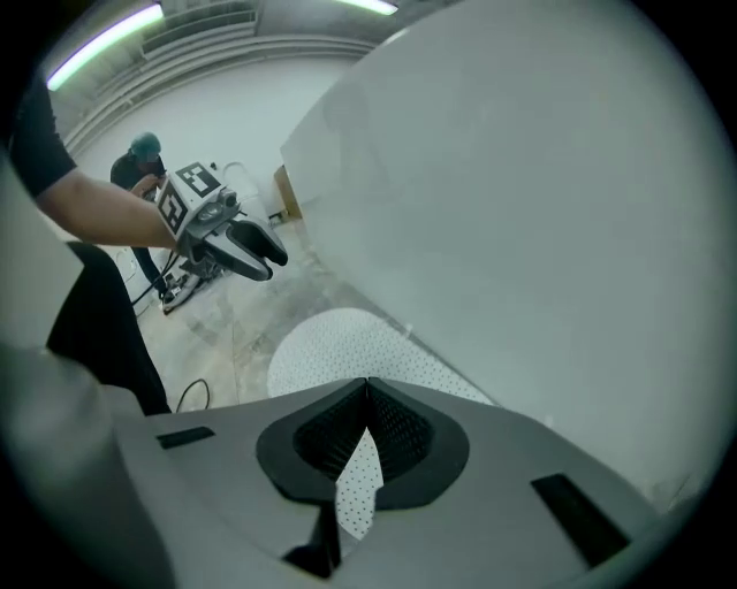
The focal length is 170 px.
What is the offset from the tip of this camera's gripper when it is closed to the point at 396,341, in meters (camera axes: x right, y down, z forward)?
(0.094, 0.084, 0.359)

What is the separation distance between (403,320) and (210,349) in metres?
0.761

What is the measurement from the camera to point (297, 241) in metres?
1.292

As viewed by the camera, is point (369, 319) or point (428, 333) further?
point (369, 319)

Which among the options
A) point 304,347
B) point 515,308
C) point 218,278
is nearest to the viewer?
point 515,308

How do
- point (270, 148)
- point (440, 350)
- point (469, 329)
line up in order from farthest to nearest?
point (270, 148) → point (440, 350) → point (469, 329)

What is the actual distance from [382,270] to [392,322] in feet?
0.548

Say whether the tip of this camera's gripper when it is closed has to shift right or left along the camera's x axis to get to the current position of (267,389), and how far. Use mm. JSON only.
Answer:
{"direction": "left", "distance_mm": 262}

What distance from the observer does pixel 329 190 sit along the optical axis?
45.8 centimetres

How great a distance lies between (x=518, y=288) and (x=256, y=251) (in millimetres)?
402

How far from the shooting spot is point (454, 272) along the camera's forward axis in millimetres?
269

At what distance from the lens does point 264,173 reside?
201.4 cm

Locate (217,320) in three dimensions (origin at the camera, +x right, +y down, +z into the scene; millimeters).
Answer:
(-723, 141, 696)

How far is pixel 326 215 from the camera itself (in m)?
0.565

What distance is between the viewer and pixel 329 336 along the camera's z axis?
520mm

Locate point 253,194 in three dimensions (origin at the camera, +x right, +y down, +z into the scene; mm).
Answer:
(-1201, -1047, 1557)

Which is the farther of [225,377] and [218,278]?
[218,278]

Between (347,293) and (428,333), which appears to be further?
(347,293)

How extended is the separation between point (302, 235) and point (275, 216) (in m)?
1.257

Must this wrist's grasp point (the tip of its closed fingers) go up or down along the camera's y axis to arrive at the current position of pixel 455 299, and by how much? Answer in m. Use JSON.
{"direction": "up", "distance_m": 0.038}

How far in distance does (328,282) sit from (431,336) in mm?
492

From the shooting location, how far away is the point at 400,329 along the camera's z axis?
0.493m

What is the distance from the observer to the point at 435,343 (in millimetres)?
397

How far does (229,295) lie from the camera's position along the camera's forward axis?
858 mm

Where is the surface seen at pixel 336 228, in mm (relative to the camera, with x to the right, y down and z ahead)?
(-92, -208, 550)

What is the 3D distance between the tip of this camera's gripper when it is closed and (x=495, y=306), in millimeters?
240

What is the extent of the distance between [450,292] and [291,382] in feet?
1.461
